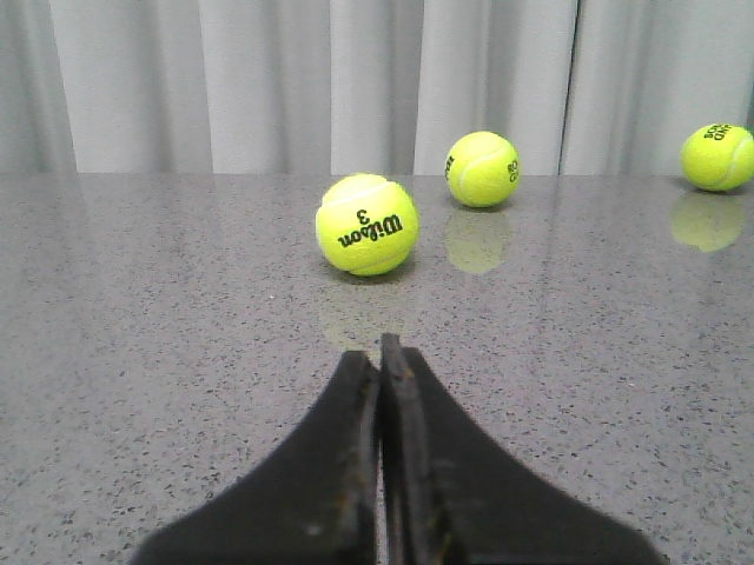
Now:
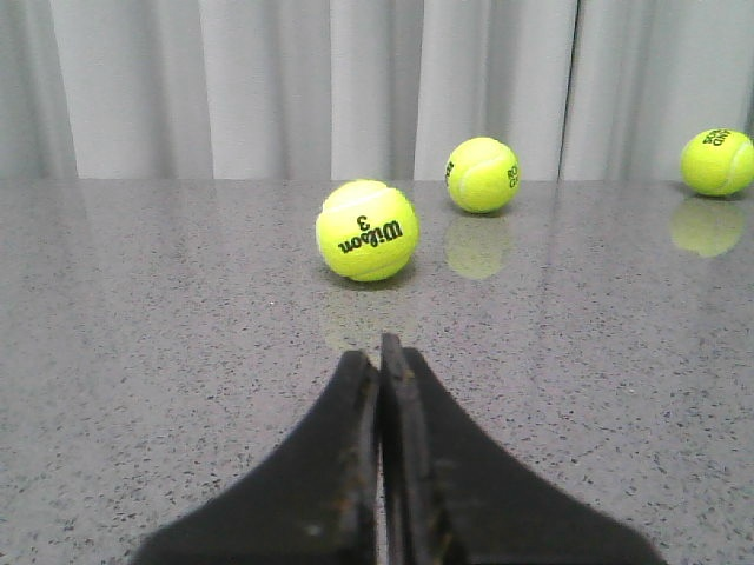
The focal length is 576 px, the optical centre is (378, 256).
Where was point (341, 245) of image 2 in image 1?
[340, 239]
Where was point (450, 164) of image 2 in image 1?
[450, 158]
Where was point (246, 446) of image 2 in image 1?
[246, 440]
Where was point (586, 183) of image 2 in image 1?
[586, 177]
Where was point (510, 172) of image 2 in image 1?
[511, 166]
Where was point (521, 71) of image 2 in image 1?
[521, 65]
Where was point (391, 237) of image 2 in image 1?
[391, 231]
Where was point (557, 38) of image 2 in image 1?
[558, 32]
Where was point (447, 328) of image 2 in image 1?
[446, 322]
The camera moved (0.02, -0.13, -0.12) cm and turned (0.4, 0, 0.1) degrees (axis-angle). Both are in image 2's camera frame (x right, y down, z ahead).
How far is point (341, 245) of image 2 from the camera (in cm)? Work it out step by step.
Match in image 1: (340, 239)
Lens distortion: small
Without the rotation = (340, 239) rotated by (-0.4, 0, -0.1) degrees = (340, 243)
Disparity in y = 243 - 245 = -2 px, too small to triangulate
Depth by eye: about 38.1 cm
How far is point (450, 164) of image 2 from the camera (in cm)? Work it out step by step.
Match in image 1: (450, 158)
Lens distortion: small
Without the rotation = (450, 158) rotated by (-0.4, 0, -0.1) degrees = (450, 162)
Disparity in y = 162 - 164 = -2 px, too small to triangulate
Depth by eye: about 55.7 cm
